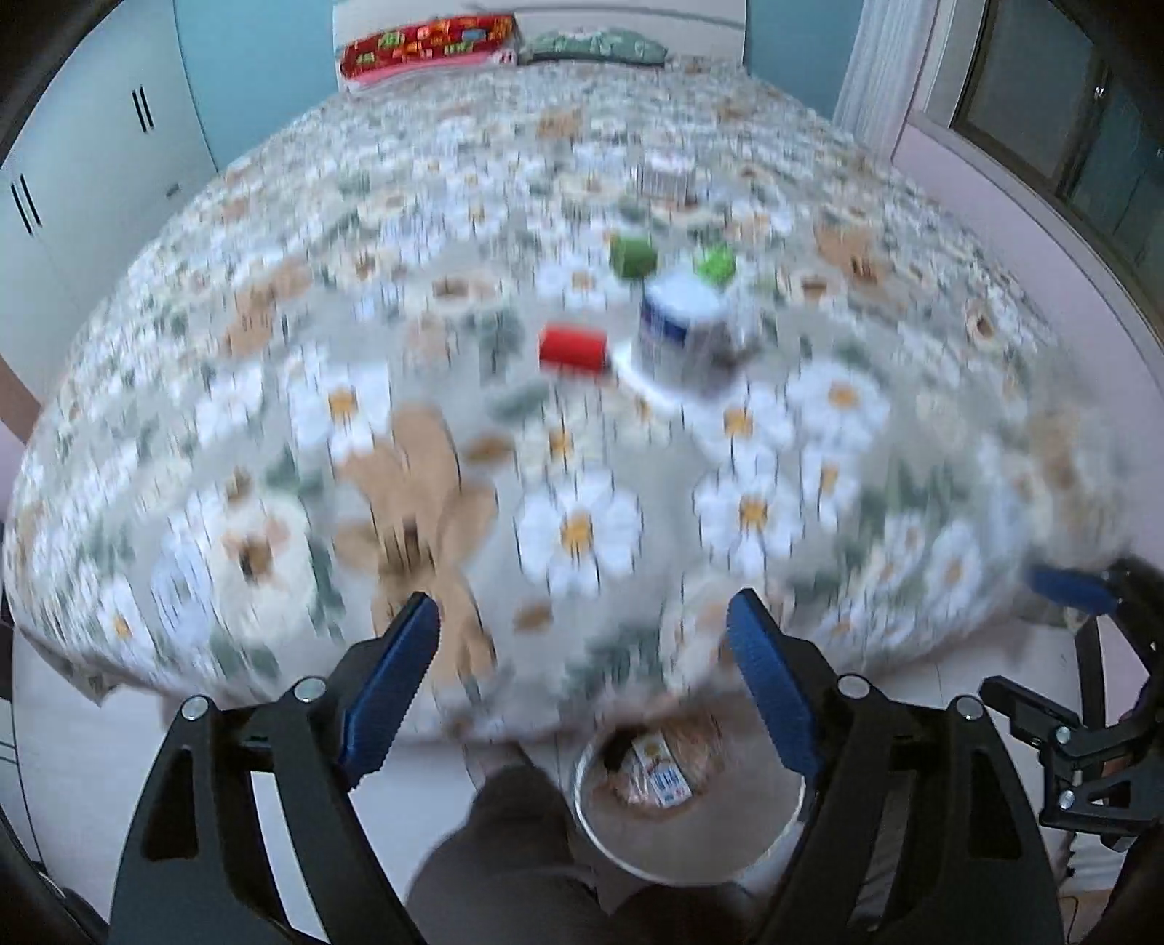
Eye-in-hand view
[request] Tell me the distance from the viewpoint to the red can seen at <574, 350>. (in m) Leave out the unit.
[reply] 0.268
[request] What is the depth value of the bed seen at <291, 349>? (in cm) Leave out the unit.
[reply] 29.1
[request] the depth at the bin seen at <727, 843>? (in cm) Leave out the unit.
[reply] 38.7
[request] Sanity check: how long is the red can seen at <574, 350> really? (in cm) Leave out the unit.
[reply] 4.4
